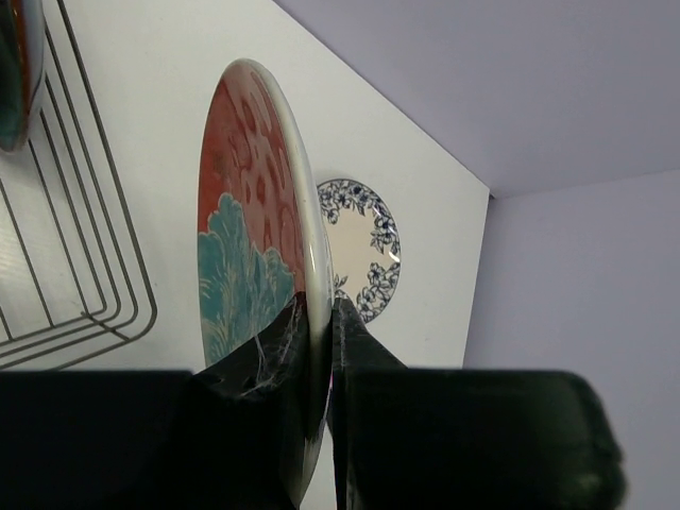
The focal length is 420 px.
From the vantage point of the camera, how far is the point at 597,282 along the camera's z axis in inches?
29.04

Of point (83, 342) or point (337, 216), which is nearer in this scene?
point (83, 342)

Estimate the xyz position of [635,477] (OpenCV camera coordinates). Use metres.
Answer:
(0.435, 0.322, 0.607)

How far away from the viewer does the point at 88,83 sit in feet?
1.368

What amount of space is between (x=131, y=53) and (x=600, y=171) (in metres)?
0.781

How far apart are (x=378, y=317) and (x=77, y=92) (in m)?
0.491

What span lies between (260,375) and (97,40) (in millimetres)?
489

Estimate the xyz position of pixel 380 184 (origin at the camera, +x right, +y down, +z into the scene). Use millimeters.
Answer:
(67, -124, 694)

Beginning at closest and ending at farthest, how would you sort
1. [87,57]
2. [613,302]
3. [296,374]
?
[296,374] < [87,57] < [613,302]

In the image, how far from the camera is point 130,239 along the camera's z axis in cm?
43.8

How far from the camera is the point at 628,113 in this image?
2.031ft

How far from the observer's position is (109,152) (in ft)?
1.401

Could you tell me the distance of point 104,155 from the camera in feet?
1.397

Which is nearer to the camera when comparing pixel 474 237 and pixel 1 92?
pixel 1 92

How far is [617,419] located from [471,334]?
29.9 centimetres

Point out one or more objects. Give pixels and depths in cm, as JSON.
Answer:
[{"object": "white table", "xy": [181, 64], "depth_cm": 48.4}, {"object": "dish rack", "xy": [74, 266], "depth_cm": 40.3}, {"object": "blue-floral plate", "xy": [367, 250], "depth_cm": 65.4}]

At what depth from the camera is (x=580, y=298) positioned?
74.9 centimetres

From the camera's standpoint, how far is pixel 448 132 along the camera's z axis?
76.9 centimetres
